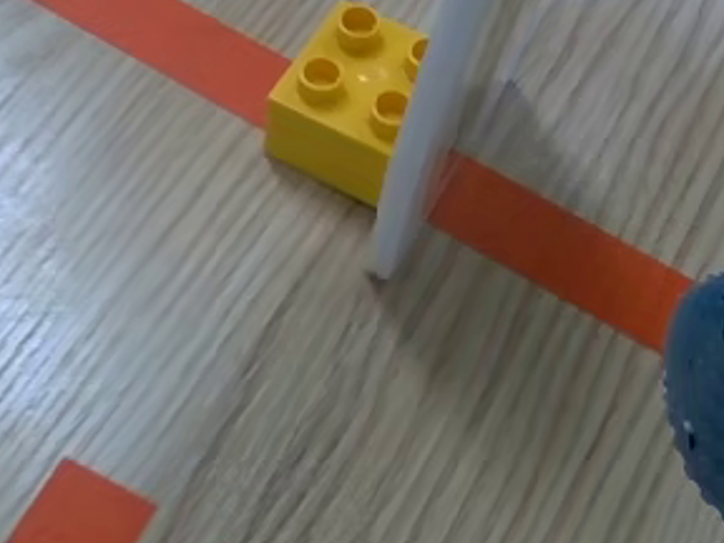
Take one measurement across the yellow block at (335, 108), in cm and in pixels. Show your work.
Physical span ≈ 3.6 cm
Opposite edges: (314, 176), (367, 8)
Span in pixels = √((367 − 314)² + (176 − 8)²) = 176 px
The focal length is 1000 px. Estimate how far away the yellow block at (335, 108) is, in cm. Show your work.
Distance from the camera = focal length × physical span / span in pixels = 1000 × 3.6 / 176 = 20.5 cm
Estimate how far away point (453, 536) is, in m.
0.18
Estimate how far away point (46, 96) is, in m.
0.22
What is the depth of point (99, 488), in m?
0.18
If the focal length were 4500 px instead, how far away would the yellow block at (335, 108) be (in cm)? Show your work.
Distance from the camera = focal length × physical span / span in pixels = 4500 × 3.6 / 176 = 92.0 cm
